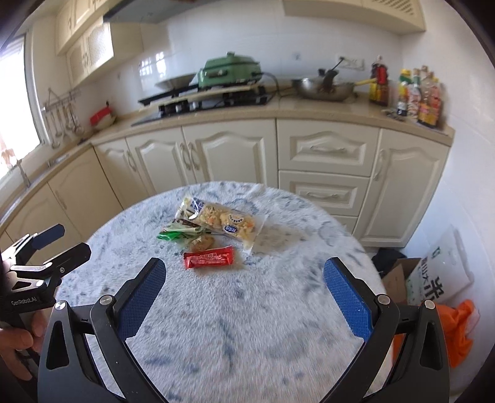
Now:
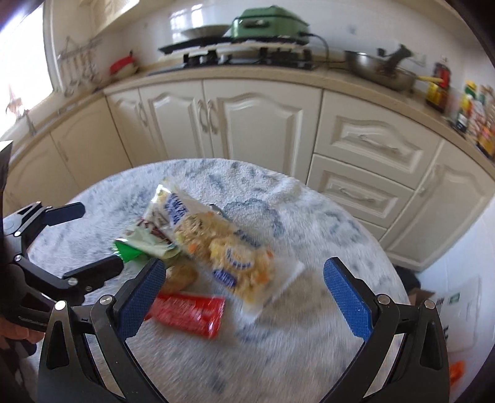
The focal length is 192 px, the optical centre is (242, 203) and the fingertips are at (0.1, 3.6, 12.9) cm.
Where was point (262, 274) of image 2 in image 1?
[249, 223]
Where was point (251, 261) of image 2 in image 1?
[242, 218]
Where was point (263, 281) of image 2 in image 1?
[250, 226]
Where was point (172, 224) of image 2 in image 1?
[197, 213]
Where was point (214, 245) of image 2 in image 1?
[222, 216]
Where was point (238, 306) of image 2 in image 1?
[241, 248]
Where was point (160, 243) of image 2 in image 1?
[189, 227]
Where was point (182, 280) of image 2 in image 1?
[208, 241]
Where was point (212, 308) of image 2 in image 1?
[227, 252]
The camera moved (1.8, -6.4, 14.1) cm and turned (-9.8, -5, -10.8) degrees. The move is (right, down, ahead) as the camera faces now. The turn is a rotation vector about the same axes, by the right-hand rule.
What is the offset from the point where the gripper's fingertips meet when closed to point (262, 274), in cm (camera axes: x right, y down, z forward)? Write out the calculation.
Match in image 1: (249, 223)
Lens distortion: small
Without the rotation = (249, 223) rotated by (9.8, 5, 10.8) degrees = (265, 193)
Parallax in y = 193 - 274 = -81 px
Pixels from centre = 193 - 203 = -10 px
Depth = (focal length * move down - pixels from centre * move ahead) / parallax = (192 * (-6.4) - (-10) * 14.1) / (-81) = (-1228.8 - (-141)) / (-81) = -1087.8 / (-81) = 13.4 cm
Right of the camera ≈ 1.4 cm
Down from the camera ≈ 5.3 cm
From the fingertips = (right, down, depth) - fingertips = (1.4, 5.3, 13.4) - (0.1, 3.6, 12.9) = (1.3, 1.7, 0.5) cm
Would the fingertips close on that exact spot? maybe
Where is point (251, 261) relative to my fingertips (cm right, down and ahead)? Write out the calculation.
Match in image 1: (242, 218)
Lens distortion: small
Without the rotation = (242, 218) rotated by (9.8, 5, 10.8) degrees = (259, 187)
Parallax in y = 187 - 261 = -74 px
Pixels from centre = 187 - 203 = -16 px
Depth = (focal length * move down - pixels from centre * move ahead) / parallax = (192 * (-6.4) - (-16) * 14.1) / (-74) = (-1228.8 - (-225.6)) / (-74) = -1003.2 / (-74) = 13.6 cm
Right of the camera = (x - centre x) * depth / focal length = (251 - 242) * 13.6 / 192 = 0.6 cm
Down from the camera = (y - centre y) * depth / focal length = (261 - 203) * 13.6 / 192 = 4.1 cm
From the fingertips = (right, down, depth) - fingertips = (0.6, 4.1, 13.6) - (0.1, 3.6, 12.9) = (0.5, 0.5, 0.7) cm
Would the fingertips close on that exact spot? yes
